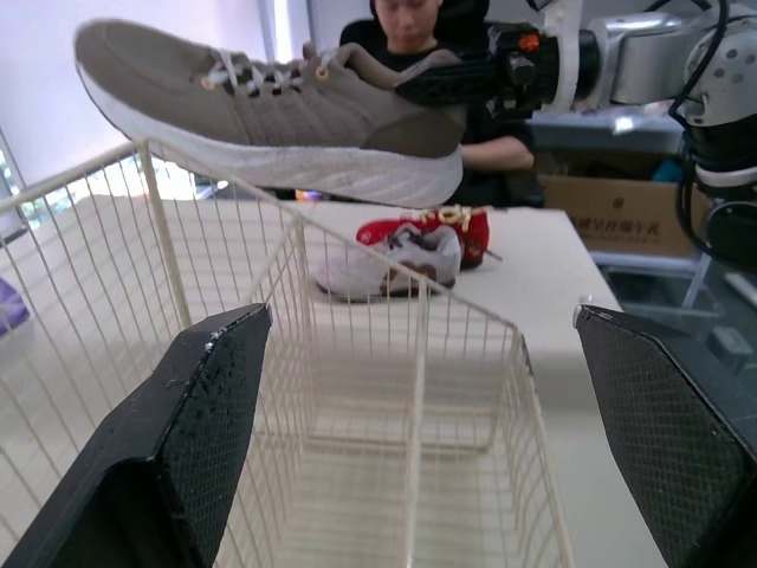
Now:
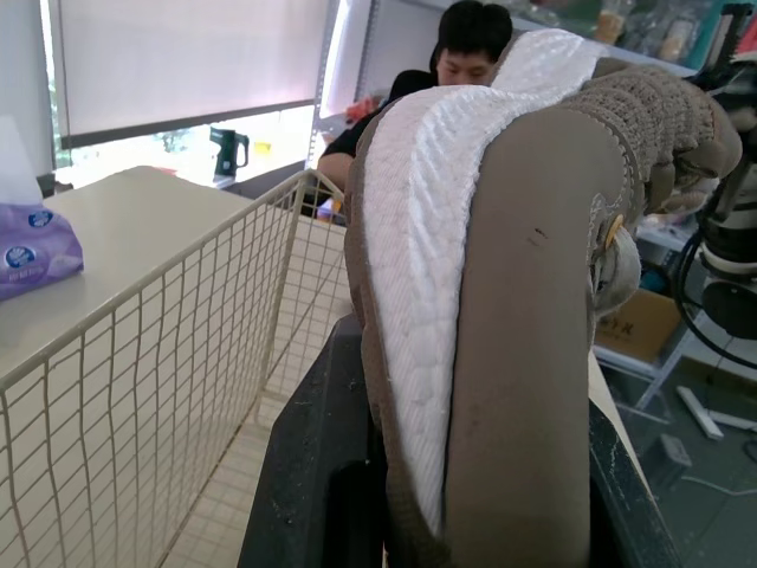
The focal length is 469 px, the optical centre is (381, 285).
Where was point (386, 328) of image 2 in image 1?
moved
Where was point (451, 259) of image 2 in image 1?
moved
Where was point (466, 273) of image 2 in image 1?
moved
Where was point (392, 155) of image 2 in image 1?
moved
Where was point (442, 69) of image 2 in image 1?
[381, 9]
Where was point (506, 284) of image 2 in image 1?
moved
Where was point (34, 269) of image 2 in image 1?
out of view
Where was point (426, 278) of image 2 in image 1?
moved
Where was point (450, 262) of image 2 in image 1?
moved
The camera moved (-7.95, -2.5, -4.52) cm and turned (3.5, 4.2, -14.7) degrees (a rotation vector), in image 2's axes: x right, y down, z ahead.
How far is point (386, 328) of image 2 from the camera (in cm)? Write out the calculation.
Match in image 1: it moved, so can't triangulate
Depth ≈ 6.0 cm
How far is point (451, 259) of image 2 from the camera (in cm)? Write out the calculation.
Match in image 1: it moved, so can't triangulate
Depth ≈ 6.2 cm
